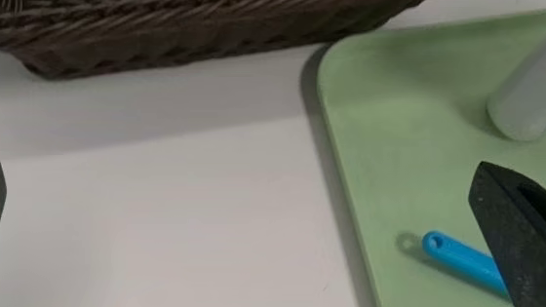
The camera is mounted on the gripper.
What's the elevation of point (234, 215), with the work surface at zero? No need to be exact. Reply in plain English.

Point (234, 215) is 0 inches above the work surface.

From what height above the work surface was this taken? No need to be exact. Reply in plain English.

The camera is 13 inches above the work surface.

